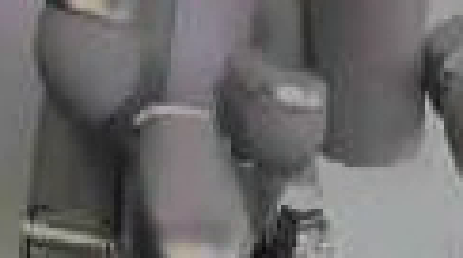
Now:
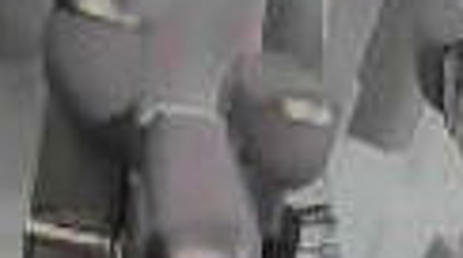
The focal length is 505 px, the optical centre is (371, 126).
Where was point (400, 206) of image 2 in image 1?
[460, 221]
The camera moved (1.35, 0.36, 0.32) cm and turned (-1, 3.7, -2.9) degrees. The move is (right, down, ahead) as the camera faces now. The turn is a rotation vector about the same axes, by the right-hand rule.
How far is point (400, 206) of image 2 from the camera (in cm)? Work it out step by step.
Same point in image 1: (460, 221)
Lens distortion: too large to triangulate
Depth by eye ≈ 26.8 cm
